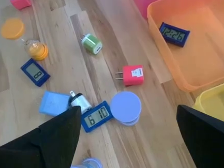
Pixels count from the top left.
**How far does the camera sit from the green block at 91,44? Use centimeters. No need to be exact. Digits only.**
36

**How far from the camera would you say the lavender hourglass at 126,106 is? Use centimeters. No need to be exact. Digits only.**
24

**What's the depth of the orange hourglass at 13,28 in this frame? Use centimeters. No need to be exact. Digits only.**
31

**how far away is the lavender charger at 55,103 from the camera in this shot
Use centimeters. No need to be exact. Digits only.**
33

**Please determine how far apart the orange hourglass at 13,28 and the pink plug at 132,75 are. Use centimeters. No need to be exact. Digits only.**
24

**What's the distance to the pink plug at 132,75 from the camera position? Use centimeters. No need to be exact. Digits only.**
32

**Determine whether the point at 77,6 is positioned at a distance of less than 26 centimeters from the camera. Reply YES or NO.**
NO

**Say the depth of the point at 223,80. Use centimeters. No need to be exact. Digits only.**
32

